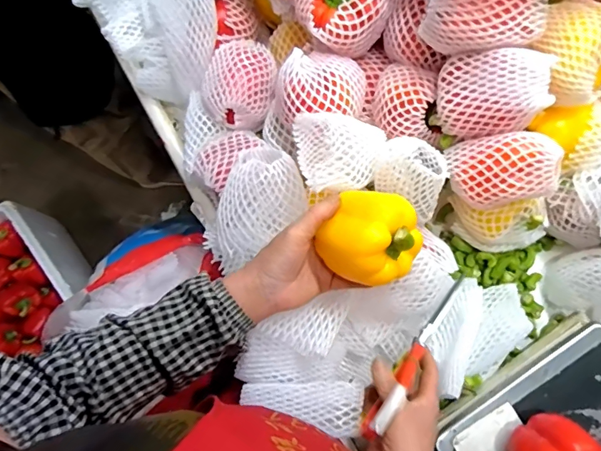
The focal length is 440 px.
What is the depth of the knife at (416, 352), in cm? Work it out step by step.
Opposite edges: (466, 278), (365, 438)
True size parallel to the image plane ≈ 20.3 cm
Apparent size = sqrt((466 - 365)^2 + (438 - 278)^2) = 189 px
Depth = focal length * true size / apparent size = 440 * 20.3 / 189 = 47.3 cm
